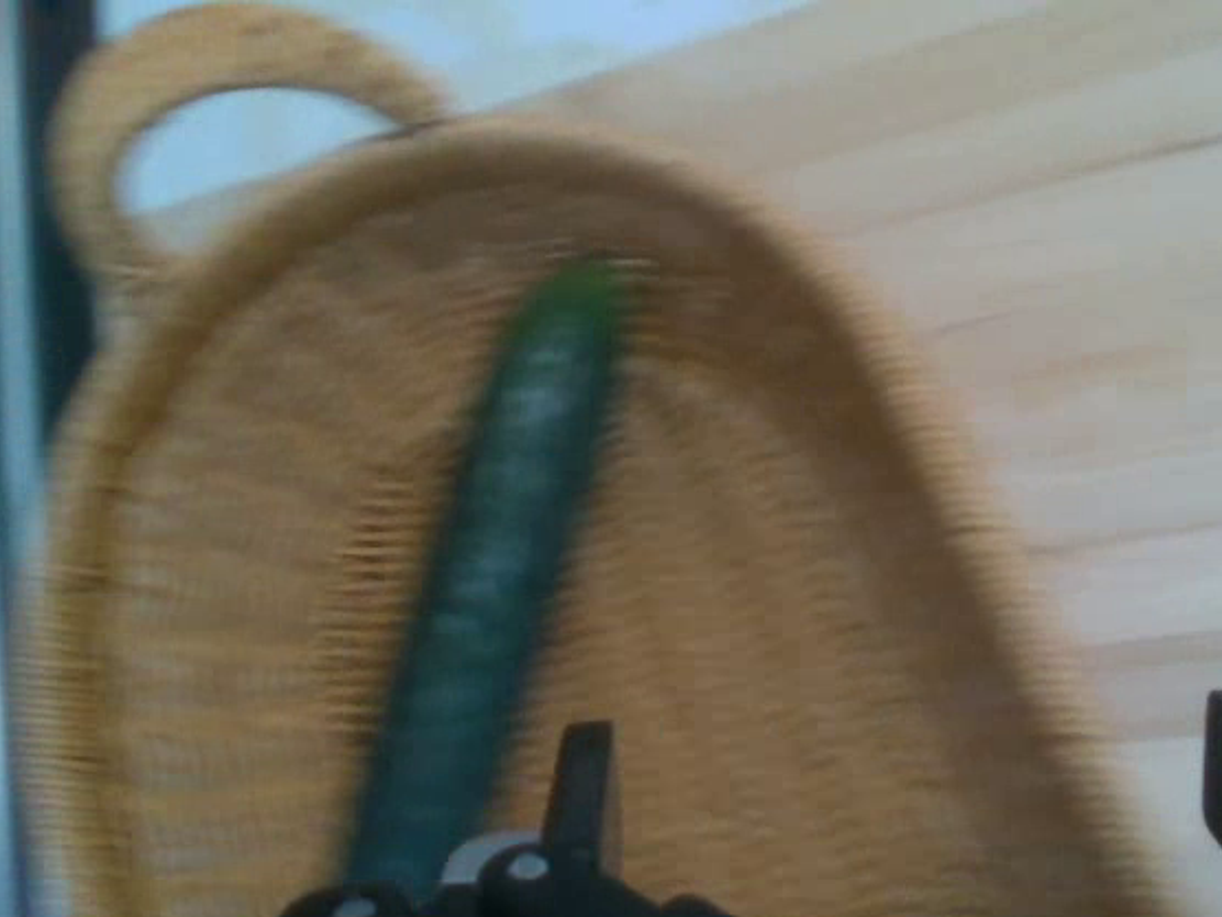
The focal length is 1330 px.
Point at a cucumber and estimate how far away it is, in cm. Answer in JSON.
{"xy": [539, 418], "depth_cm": 33.7}
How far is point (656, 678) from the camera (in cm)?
36.0
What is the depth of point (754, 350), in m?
0.356
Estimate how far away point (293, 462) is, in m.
0.379
